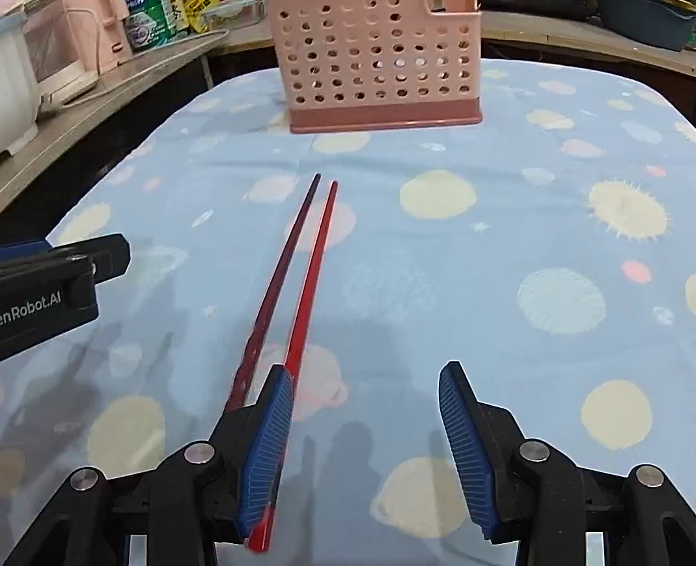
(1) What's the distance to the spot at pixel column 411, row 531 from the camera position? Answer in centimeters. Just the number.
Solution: 13.0
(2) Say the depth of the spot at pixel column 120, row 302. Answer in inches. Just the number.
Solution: 9.5
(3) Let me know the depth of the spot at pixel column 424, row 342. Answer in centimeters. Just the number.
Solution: 18.9
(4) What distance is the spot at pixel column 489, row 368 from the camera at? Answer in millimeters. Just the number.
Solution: 173
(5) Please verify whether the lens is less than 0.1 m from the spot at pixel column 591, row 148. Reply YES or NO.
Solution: NO
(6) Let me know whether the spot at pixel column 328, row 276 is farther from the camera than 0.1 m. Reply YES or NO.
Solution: YES
